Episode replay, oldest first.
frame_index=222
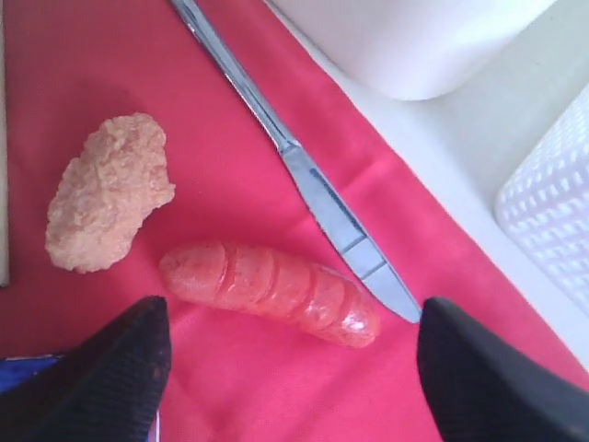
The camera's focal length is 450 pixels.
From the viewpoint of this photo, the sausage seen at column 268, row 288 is 17.8 cm away.
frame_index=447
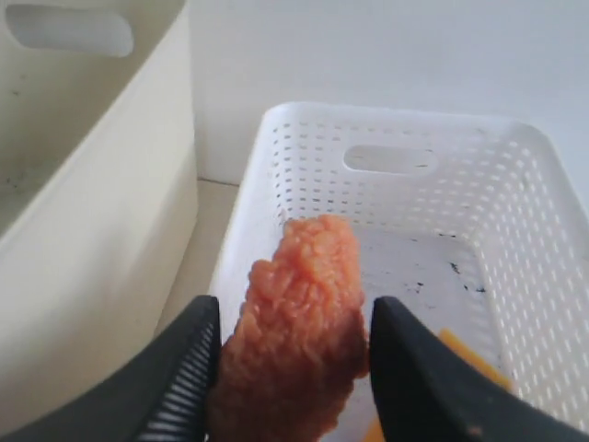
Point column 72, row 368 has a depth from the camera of 14.6 cm.
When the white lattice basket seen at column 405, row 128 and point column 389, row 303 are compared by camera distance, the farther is the white lattice basket seen at column 405, row 128.
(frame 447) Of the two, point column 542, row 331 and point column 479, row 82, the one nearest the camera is point column 542, row 331.
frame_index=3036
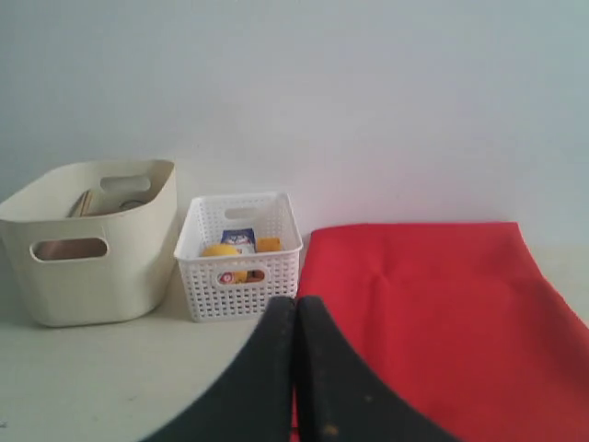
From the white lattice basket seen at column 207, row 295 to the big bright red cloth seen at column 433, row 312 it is 26.1 cm.
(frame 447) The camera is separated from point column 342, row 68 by 25.1 cm.
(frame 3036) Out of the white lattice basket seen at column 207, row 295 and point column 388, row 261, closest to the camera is the white lattice basket seen at column 207, row 295.
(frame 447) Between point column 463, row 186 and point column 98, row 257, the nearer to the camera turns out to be point column 98, row 257.
